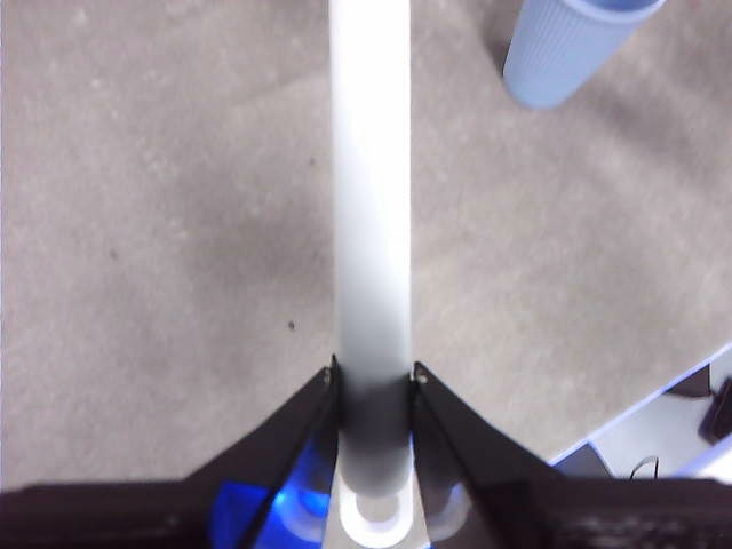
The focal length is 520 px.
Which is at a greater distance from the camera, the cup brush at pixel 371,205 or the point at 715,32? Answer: The point at 715,32
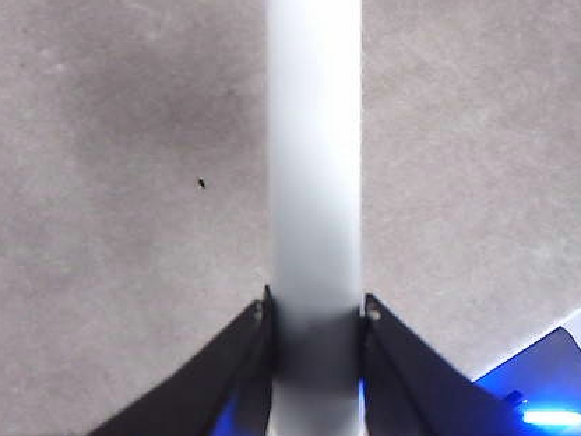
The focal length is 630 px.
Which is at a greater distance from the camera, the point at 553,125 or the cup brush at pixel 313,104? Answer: The point at 553,125
